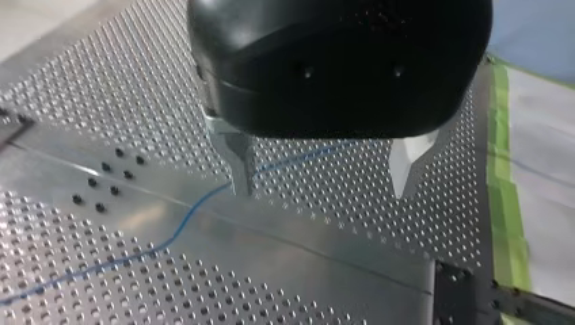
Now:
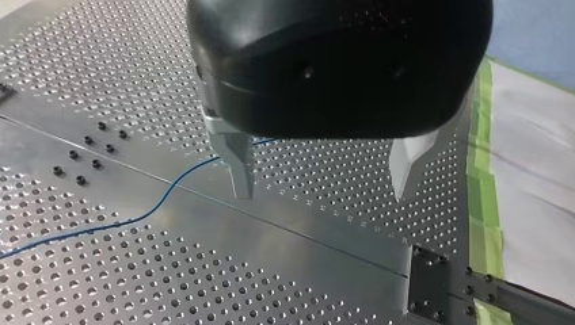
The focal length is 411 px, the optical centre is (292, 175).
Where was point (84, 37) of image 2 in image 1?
[99, 64]
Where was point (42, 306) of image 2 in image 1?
out of view
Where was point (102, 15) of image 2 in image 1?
[116, 41]
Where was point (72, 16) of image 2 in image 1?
[87, 44]
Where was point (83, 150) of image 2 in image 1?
[101, 178]
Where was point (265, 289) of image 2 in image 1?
[286, 310]
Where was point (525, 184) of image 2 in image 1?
[548, 192]
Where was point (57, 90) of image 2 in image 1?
[74, 118]
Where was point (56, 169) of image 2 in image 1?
[75, 198]
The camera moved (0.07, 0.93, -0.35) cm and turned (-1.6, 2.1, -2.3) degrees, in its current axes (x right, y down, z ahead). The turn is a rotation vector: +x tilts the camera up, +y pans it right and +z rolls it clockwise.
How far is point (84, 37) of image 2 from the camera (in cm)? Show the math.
In image 1: (99, 64)
Lens distortion: small
With the camera's turn undone = (99, 64) rotated by (1.6, -2.1, 2.3) degrees = (84, 41)
Parallax in y = 41 - 37 = 4 px, too small to triangulate
Estimated depth ≈ 66.7 cm
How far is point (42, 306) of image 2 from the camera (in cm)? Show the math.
In image 1: out of view, so can't triangulate
Estimated depth ≈ 39.5 cm
